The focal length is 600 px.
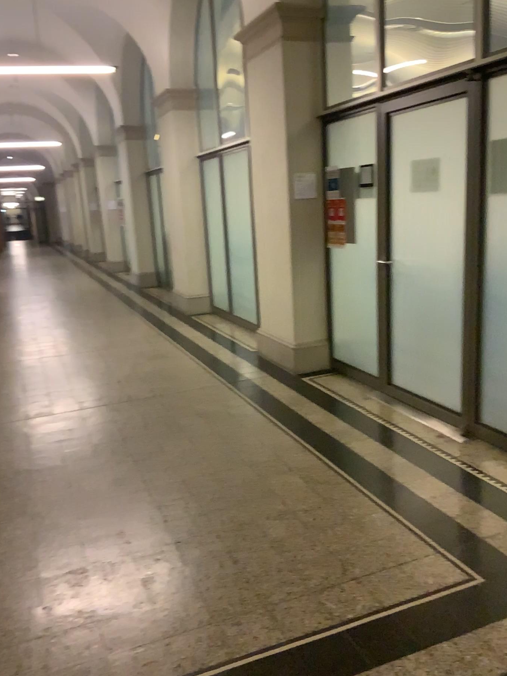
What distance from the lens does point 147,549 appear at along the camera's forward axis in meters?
2.70

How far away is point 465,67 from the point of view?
3279 millimetres

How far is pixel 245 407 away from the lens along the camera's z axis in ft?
14.7

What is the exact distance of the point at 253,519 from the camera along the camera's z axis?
2923 mm

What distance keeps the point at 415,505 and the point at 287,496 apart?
645 millimetres

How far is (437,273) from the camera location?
12.3ft

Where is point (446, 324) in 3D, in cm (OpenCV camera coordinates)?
(120, -9, 373)

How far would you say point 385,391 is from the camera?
449 cm

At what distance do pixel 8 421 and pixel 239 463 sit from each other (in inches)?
76.0

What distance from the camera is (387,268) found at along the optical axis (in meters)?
4.22

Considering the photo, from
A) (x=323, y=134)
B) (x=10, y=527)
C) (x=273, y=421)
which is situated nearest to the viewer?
(x=10, y=527)

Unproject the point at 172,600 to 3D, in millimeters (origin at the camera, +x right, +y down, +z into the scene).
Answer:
(-317, 1030, 2359)

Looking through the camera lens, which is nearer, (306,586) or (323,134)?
(306,586)

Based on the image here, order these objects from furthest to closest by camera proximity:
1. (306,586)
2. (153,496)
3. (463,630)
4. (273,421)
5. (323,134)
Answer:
(323,134) → (273,421) → (153,496) → (306,586) → (463,630)

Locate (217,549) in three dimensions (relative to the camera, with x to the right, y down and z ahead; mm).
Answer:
(-161, 946, 2677)

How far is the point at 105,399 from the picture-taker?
189 inches

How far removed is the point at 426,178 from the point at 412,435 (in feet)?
5.32

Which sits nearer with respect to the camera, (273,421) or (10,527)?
(10,527)

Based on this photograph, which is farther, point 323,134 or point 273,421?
point 323,134

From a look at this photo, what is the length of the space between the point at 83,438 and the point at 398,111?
3.01 meters

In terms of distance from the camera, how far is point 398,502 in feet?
9.83

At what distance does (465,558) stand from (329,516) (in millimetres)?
658

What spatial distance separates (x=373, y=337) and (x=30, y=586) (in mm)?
2915
